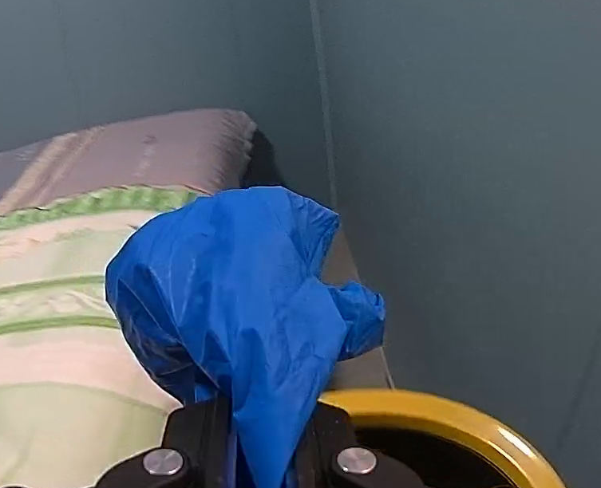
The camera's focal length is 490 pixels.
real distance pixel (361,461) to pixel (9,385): 467 millimeters
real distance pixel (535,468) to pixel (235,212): 280 millimeters
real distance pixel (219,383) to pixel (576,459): 344 millimeters
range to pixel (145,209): 802 millimeters
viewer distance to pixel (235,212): 127 millimeters
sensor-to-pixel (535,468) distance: 277 millimeters
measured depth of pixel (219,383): 97 millimeters
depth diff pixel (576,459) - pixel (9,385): -111 millimeters
